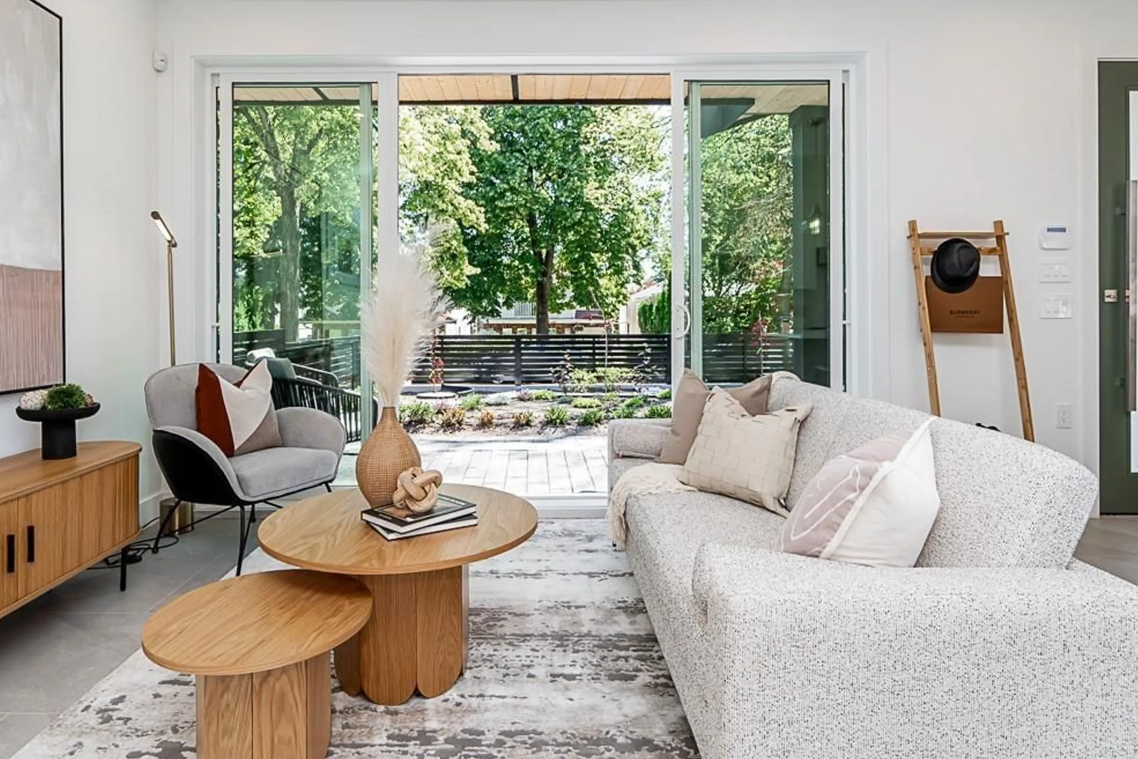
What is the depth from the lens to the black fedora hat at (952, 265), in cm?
350.6
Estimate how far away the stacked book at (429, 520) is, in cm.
199.2
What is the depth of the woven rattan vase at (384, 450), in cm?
209.0
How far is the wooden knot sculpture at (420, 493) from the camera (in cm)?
201.8
